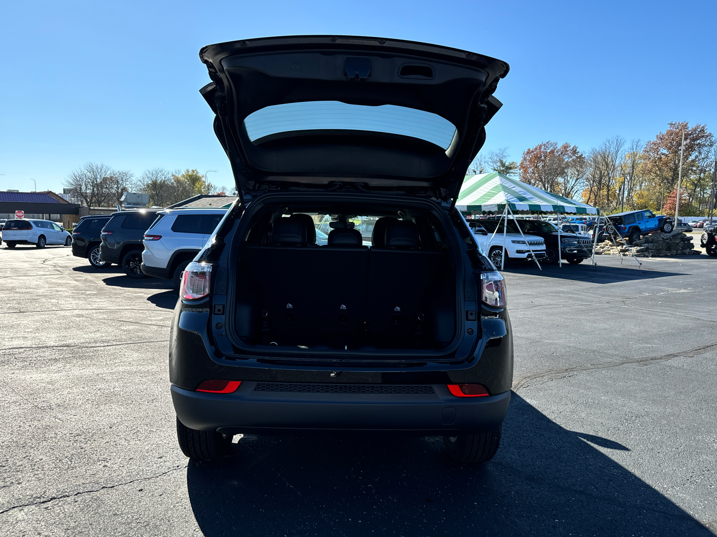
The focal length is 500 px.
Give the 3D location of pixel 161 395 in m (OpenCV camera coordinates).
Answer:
(-1.63, 1.05, 4.10)

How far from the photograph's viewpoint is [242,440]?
10.9 ft

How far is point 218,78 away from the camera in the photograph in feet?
8.95

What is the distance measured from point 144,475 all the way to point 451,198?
2526 millimetres

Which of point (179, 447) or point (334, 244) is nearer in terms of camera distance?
point (179, 447)

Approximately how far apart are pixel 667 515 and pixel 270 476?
2097 millimetres

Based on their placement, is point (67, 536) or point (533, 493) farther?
point (533, 493)

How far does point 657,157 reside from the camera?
61.2 metres

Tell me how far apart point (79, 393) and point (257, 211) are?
2.33 meters

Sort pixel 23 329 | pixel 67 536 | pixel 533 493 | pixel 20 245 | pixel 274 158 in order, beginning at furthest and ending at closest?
1. pixel 20 245
2. pixel 23 329
3. pixel 274 158
4. pixel 533 493
5. pixel 67 536

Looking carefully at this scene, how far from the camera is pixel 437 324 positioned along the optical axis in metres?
3.19

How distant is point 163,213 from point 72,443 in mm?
7964

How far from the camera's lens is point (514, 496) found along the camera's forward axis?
2656mm

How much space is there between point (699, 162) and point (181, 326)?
2887 inches

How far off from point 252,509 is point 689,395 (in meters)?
4.03

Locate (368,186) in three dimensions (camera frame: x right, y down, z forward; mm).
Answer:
(64, -541, 3277)

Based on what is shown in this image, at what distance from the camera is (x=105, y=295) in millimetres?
9883

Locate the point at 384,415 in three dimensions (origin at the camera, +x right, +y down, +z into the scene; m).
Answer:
(0.12, 0.72, 2.40)

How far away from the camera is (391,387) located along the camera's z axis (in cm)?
245

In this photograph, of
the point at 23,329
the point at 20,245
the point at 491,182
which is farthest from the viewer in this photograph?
the point at 20,245

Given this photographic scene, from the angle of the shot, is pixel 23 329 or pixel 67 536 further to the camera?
pixel 23 329

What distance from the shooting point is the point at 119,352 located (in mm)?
5441

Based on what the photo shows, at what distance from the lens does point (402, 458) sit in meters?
3.10
